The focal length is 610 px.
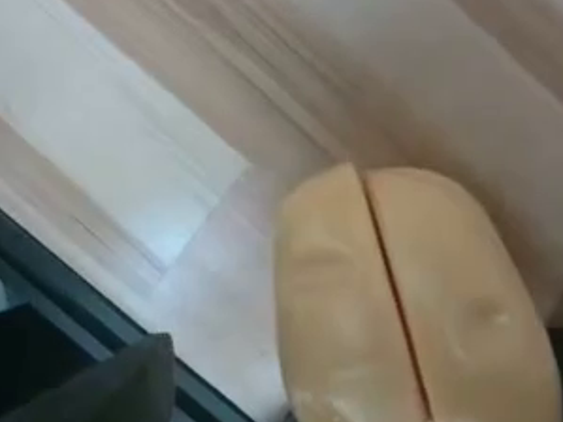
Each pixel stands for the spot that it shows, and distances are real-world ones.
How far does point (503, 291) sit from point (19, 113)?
0.326ft

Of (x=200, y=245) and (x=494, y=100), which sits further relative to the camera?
(x=200, y=245)

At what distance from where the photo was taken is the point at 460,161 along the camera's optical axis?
3.82 inches

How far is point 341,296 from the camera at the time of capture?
0.254 feet

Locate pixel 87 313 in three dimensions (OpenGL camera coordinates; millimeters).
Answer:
(-46, -24, -146)

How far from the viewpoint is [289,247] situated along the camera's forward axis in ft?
0.278

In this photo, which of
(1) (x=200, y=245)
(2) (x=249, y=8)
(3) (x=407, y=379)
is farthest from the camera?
(1) (x=200, y=245)

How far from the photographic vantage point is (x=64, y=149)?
4.97 inches

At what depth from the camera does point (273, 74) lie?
0.336 ft

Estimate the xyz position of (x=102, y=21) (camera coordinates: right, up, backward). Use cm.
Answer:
(-3.1, 3.3, -11.0)

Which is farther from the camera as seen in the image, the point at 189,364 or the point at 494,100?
the point at 189,364

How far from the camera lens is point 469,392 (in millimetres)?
73

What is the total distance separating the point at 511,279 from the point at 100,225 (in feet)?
0.282

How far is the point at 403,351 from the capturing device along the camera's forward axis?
2.93 inches

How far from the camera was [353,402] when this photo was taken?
0.249ft

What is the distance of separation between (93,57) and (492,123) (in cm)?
7.1

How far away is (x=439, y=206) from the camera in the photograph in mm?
83

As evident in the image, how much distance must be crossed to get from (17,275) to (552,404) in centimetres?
12.2

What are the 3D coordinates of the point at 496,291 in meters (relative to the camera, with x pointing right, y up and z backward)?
(0.028, -0.010, -0.077)

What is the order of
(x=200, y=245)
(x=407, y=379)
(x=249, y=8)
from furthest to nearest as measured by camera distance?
(x=200, y=245) → (x=249, y=8) → (x=407, y=379)

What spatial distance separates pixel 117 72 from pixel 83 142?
18mm

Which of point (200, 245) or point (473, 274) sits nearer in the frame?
point (473, 274)

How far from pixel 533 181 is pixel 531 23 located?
0.93 inches
